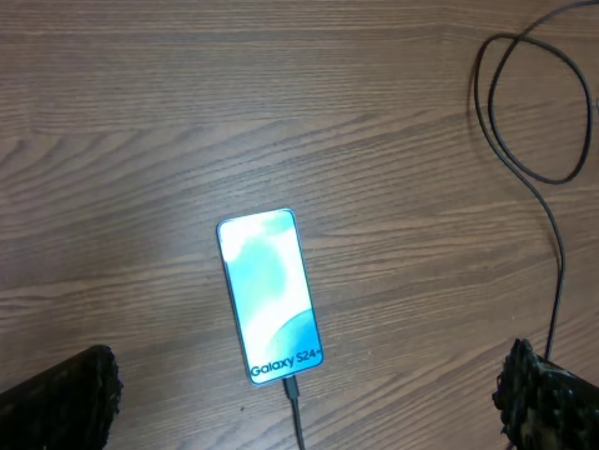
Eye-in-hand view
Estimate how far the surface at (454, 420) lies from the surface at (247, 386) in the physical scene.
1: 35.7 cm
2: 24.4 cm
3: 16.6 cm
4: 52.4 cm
2
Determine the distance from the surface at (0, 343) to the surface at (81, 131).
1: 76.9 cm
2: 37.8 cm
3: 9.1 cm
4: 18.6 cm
4
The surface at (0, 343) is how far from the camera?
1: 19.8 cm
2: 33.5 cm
2
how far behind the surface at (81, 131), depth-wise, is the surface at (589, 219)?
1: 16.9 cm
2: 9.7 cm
1
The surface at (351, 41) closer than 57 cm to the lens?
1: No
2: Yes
2
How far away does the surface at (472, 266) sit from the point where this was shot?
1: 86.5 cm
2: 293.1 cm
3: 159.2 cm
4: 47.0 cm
4
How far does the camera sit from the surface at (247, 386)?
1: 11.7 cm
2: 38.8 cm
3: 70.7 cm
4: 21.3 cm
2
